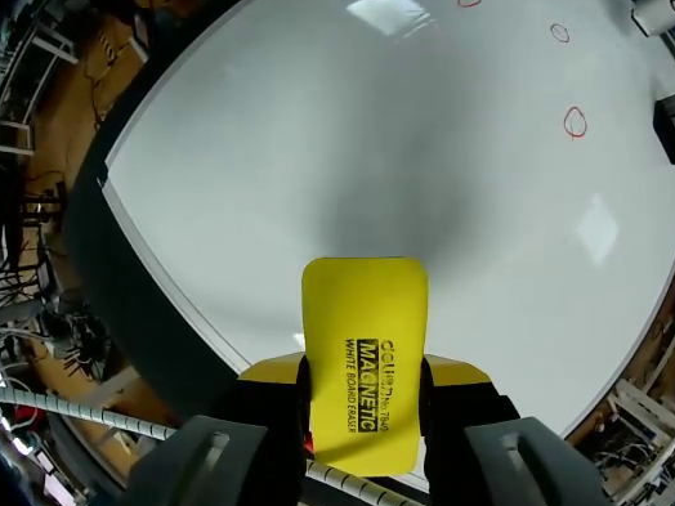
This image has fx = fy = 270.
Please tell me the depth of the eraser at column 361, row 312 as seen from the camera.
A. 16.0 cm B. 5.0 cm C. 28.7 cm D. 8.9 cm
=> D. 8.9 cm
how far is the eraser at column 361, row 312 from the red circles at column 573, row 120 in real life
A. 42.3 cm B. 24.6 cm
=> B. 24.6 cm
How far does pixel column 162, row 120 sit from pixel column 156, row 97?
A. 3.4 cm B. 7.1 cm
=> A. 3.4 cm
Give me the depth of the red circles at column 573, row 120.
A. 5.6 cm B. 14.8 cm C. 24.0 cm D. 9.1 cm
=> B. 14.8 cm
